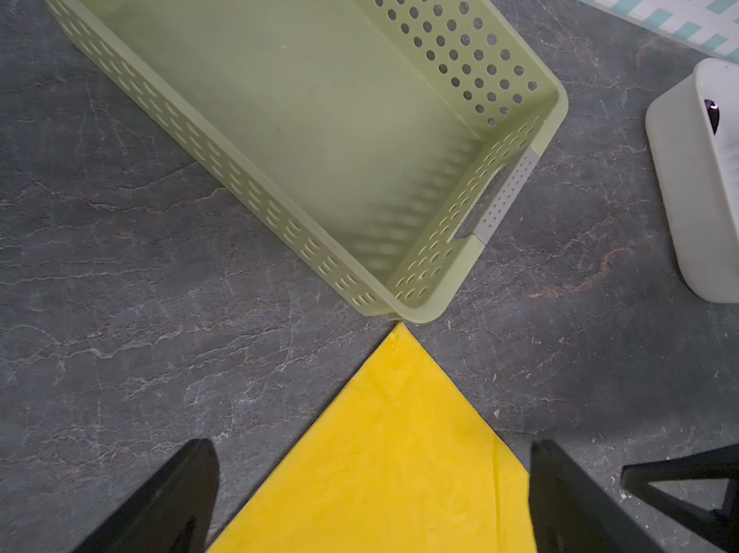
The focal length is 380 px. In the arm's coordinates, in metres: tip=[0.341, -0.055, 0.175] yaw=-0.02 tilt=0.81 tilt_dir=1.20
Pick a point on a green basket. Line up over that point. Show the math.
Green basket: at (303, 42)
Going straight down, the gripper lands at: (278, 405)
Gap right in the image ≈ 0.004 m
Gap up in the image ≈ 0.256 m
Image right, in the arm's axes = (cos(yaw), sin(yaw)) = (cos(-0.02), sin(-0.02)) = (1.000, -0.020)
Image up, in the arm's axes = (-sin(yaw), cos(yaw)) = (0.020, 1.000)
Move = gap right × image right + gap up × image up = 0.004 × (1.000, -0.020) + 0.256 × (0.020, 1.000) = (0.009, 0.256) m
Goal = tip + move = (0.341, -0.055) + (0.009, 0.256) = (0.350, 0.201) m
Distance to move = √(0.009² + 0.256²) = 0.256 m
Lined up before the move (within 0.02 m)? 0.256 ≥ 0.02, so no
